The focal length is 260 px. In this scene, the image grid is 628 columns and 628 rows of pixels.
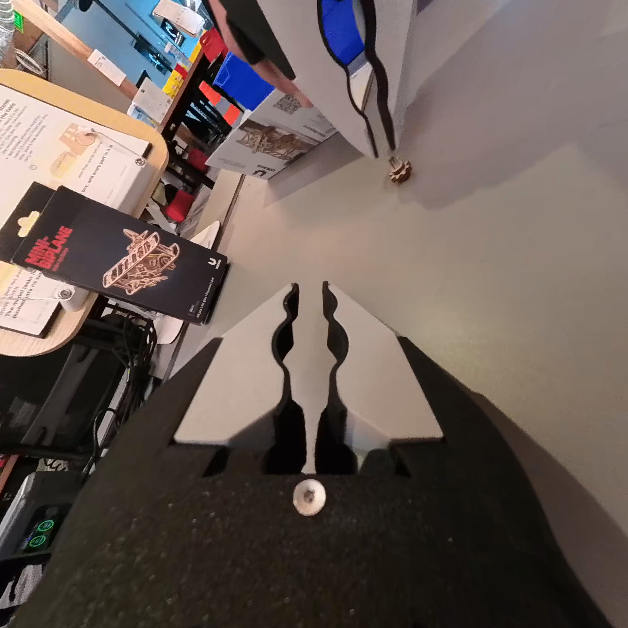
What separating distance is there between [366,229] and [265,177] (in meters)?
0.24

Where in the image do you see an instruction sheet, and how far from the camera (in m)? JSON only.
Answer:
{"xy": [68, 142], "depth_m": 0.342}

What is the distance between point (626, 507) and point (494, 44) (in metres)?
0.25

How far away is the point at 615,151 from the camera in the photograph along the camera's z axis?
10.7 cm

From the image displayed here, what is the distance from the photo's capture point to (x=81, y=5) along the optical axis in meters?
3.02

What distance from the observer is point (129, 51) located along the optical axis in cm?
442.8

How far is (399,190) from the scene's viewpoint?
0.18m

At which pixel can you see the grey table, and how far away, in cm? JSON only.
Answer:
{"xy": [442, 305], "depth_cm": 13.3}

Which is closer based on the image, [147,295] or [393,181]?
[393,181]

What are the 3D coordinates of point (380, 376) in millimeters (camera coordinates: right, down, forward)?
(20, 19, 81)

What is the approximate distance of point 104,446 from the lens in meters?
0.39

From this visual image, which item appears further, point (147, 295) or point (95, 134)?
point (95, 134)

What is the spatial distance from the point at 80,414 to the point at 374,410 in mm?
1505

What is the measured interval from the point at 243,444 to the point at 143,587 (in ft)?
0.09

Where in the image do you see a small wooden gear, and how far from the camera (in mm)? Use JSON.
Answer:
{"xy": [400, 173], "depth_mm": 179}

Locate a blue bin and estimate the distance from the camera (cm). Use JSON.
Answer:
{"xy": [244, 81], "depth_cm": 35.5}

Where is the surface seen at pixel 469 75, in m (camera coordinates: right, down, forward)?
(0.106, -0.162, 0.179)

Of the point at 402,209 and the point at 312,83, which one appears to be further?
the point at 402,209

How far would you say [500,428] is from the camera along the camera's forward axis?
10.0 centimetres

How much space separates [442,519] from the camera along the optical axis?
4.7 cm

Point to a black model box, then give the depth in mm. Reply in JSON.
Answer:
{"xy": [119, 265], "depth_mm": 292}

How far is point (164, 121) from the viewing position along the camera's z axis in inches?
83.22
